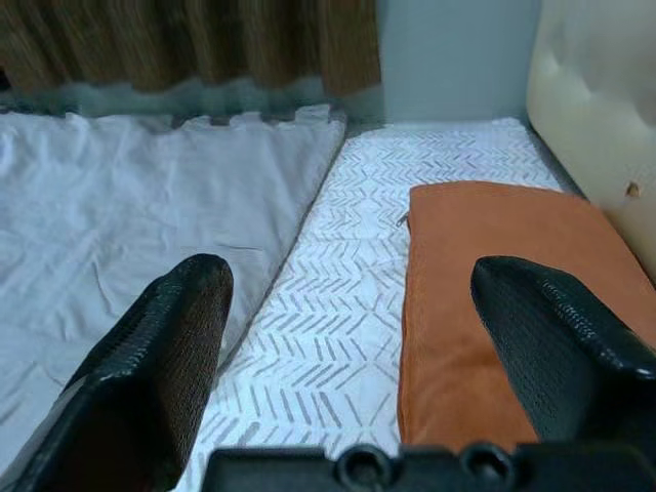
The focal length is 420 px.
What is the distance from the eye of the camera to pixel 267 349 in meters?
0.437

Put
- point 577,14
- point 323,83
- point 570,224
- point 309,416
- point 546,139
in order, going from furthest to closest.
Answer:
point 323,83
point 546,139
point 577,14
point 570,224
point 309,416

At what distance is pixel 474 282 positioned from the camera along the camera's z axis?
10.6 centimetres

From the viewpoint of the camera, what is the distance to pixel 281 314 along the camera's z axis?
48.2 centimetres

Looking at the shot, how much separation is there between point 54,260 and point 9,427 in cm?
28.9

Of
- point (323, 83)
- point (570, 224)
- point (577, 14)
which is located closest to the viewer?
point (570, 224)

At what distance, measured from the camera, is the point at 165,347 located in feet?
0.211

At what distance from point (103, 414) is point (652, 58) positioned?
22.35 inches

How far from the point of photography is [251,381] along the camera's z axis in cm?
40.3

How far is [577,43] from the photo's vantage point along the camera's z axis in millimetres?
607

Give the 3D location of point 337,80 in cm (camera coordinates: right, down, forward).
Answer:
(2.0, -32.7, 83.0)

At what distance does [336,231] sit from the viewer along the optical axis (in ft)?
2.031

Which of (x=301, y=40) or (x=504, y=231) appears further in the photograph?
(x=301, y=40)

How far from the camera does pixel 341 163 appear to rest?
31.72 inches

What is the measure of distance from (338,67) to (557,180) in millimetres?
455

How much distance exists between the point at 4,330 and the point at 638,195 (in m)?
0.708

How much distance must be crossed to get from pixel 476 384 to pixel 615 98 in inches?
16.90

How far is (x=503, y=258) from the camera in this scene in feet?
0.315

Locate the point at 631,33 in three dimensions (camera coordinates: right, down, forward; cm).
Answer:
(34.8, -23.9, 47.0)

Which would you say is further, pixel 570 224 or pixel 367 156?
pixel 367 156

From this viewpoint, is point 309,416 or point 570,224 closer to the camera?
point 309,416

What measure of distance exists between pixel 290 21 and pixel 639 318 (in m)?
0.801

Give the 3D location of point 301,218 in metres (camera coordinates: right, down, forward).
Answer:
(-0.040, -0.036, 0.641)
